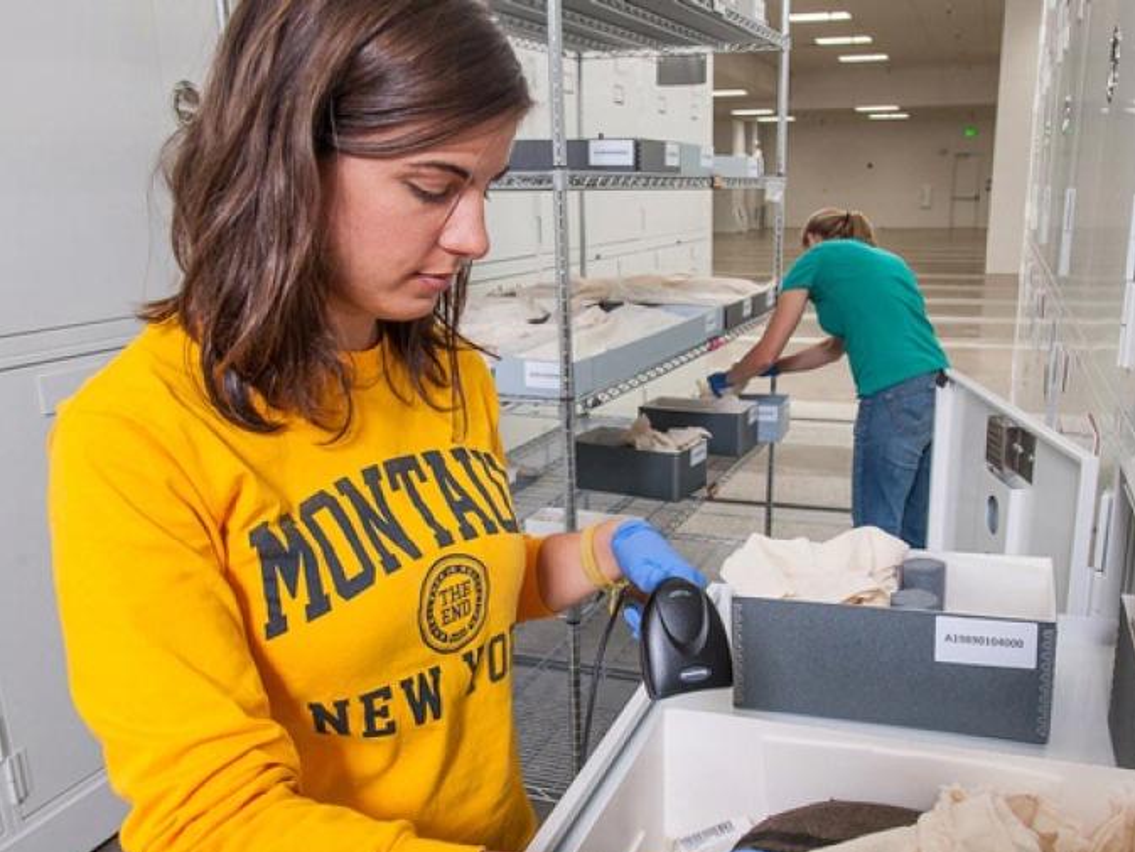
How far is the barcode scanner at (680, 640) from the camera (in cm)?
107.0
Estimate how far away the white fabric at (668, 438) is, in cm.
331.2
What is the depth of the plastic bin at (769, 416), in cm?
405.1
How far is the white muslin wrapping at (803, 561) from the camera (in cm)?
143.4
